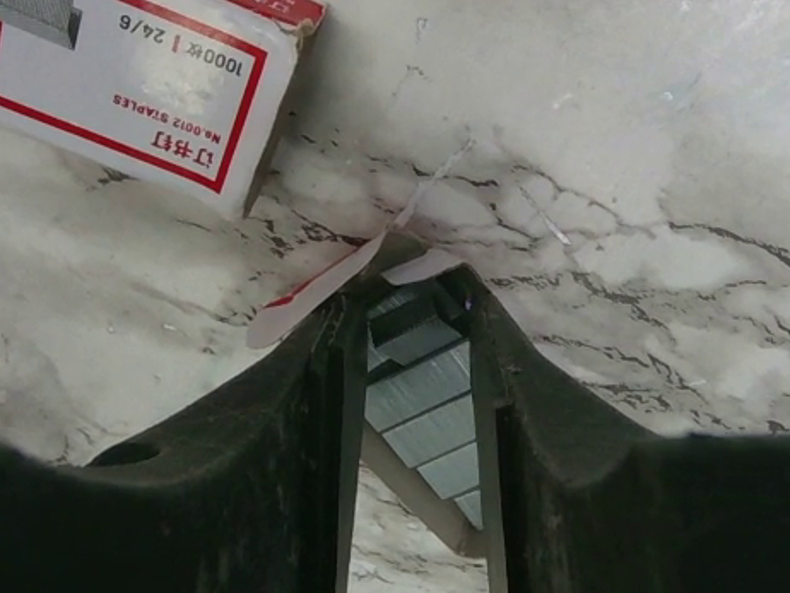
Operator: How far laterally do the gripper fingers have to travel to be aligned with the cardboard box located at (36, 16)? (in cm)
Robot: 5.9 cm left
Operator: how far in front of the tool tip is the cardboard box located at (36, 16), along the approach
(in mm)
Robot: about 18 mm
